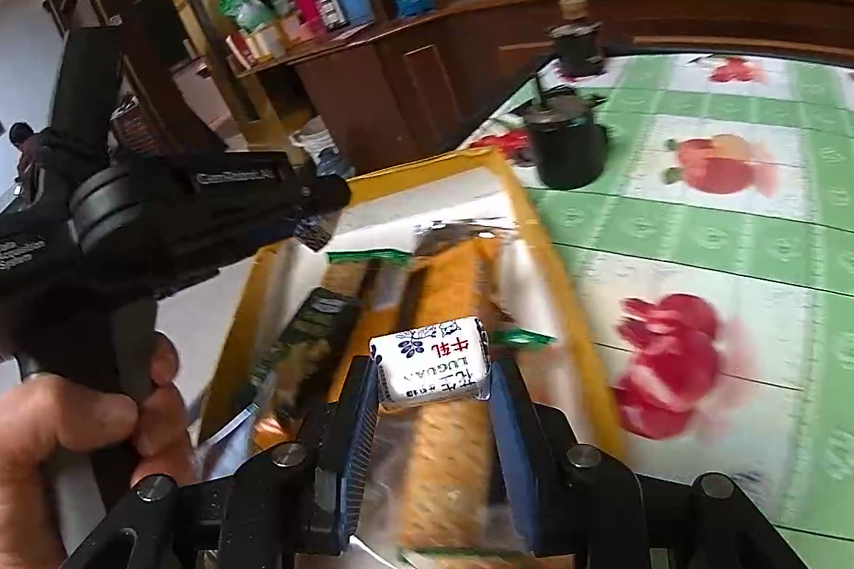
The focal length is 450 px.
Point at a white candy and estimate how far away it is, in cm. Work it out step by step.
Location: (431, 368)
Edge pixels: (426, 326), (436, 402)
Apparent size = √((436 − 426)² + (402 − 326)²) = 77 px
Physical size ≈ 2.1 cm
Distance from the camera = focal length × physical size ÷ apparent size = 450 × 2.1 ÷ 77 = 12.3 cm
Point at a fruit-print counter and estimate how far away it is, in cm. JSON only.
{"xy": [804, 214], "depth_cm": 22.4}
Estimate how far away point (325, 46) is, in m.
1.417
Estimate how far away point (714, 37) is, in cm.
88.7
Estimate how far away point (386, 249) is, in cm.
30.5
